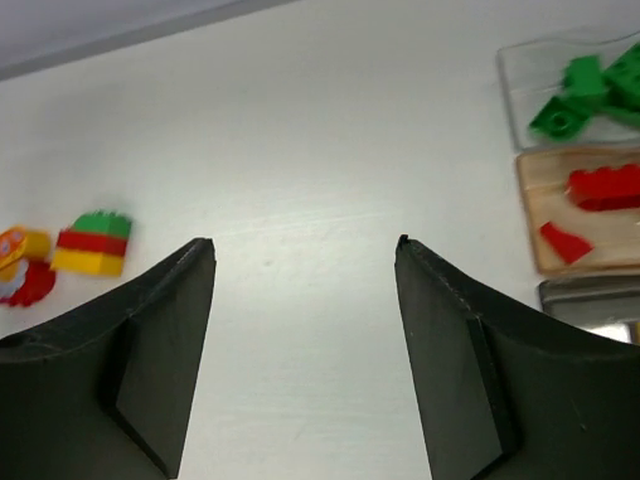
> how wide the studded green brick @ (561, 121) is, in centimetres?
3.0 cm
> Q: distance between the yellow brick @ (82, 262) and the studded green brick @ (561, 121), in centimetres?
43.9 cm
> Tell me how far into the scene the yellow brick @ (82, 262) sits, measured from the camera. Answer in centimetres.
47.9 cm
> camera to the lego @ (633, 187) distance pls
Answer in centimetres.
32.2 cm
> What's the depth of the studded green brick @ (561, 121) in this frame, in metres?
0.366 m
